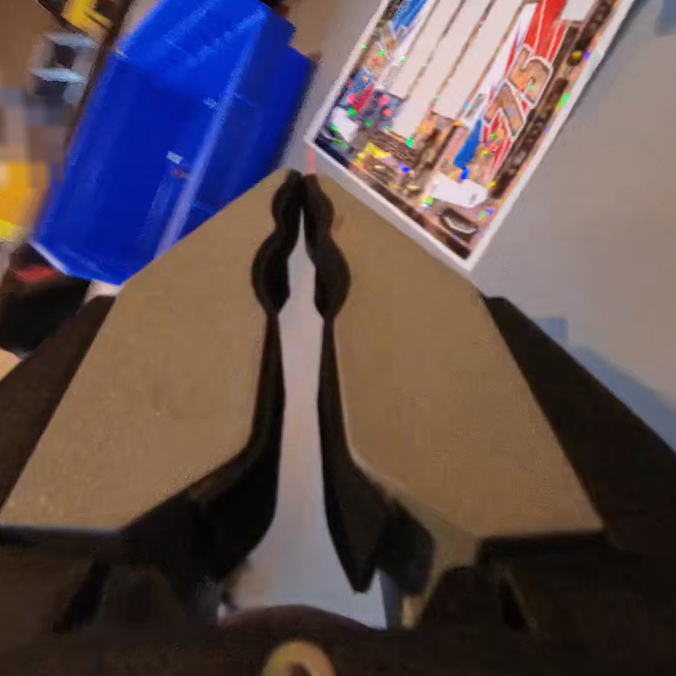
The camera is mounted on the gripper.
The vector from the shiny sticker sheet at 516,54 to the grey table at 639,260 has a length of 11.7 cm.
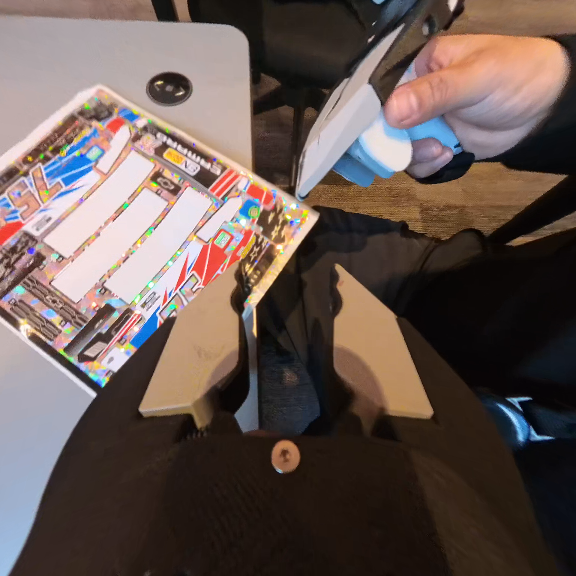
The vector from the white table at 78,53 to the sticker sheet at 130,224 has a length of 16.3 cm.
